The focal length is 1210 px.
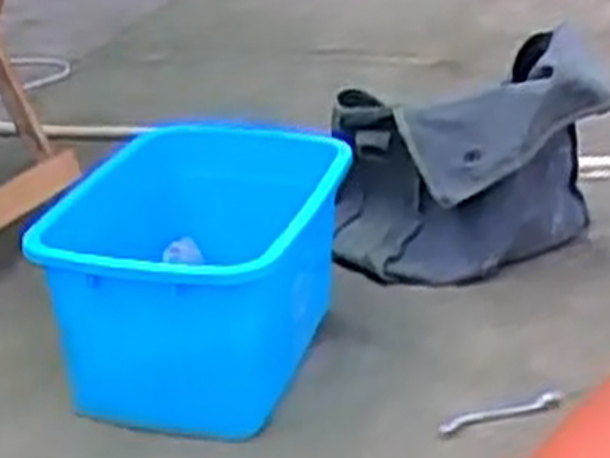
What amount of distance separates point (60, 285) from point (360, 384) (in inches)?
13.99

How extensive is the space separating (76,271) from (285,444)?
0.271 m

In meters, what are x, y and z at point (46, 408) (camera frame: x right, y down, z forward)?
(-0.276, 0.192, 1.282)

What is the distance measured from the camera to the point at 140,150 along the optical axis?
132.4 cm

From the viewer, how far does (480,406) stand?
1.279m

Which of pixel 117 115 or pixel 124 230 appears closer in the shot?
pixel 124 230

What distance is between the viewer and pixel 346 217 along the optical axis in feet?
4.998

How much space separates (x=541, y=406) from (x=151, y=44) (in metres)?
1.443

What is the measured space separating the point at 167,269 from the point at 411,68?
3.969ft

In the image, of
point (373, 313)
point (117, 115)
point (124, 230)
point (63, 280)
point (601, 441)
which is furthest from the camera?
point (117, 115)

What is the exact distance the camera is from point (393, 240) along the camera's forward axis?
1531mm

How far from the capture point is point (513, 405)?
1.268 meters

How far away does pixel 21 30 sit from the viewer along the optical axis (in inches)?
104.89

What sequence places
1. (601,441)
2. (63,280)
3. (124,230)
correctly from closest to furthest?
(601,441), (63,280), (124,230)

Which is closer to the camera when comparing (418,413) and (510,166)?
(418,413)

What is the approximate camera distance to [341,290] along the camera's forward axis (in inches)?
59.29

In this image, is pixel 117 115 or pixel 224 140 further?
pixel 117 115

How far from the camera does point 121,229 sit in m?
1.301

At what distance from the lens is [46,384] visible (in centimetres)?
135.1

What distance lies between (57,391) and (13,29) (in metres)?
1.532

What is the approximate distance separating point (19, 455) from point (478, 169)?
602 mm

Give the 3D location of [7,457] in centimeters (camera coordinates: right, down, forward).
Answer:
(-29.8, 22.9, 120.2)

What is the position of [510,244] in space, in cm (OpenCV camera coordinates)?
(25.1, 1.8, 154.1)
